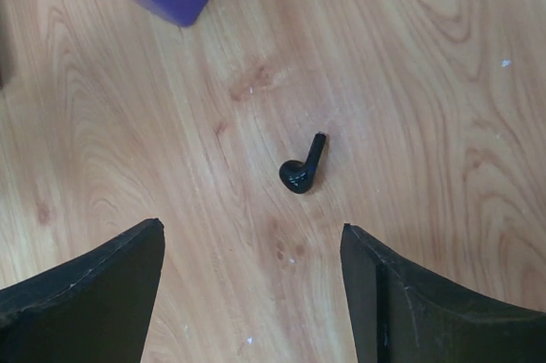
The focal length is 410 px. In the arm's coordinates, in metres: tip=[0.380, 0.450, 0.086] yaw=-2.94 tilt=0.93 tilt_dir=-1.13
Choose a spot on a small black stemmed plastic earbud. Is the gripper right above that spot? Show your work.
Small black stemmed plastic earbud: at (297, 172)
Spot straight below the gripper: (295, 217)
Gap right in the picture ≈ 0.003 m
Gap up in the picture ≈ 0.024 m
Picture right, in the arm's axes = (cos(yaw), sin(yaw)) = (cos(-2.94), sin(-2.94)) = (-0.980, -0.200)
Picture up, in the arm's axes = (-sin(yaw), cos(yaw)) = (0.200, -0.980)
Move = gap right · picture right + gap up · picture up = 0.003 · (-0.980, -0.200) + 0.024 · (0.200, -0.980) = (0.002, -0.024) m
Target = tip + move = (0.380, 0.450) + (0.002, -0.024) = (0.382, 0.426) m
Distance to move = √(0.002² + (-0.024)²) = 0.024 m
Lined up (within 0.02 m)? 0.024 ≥ 0.02, so no
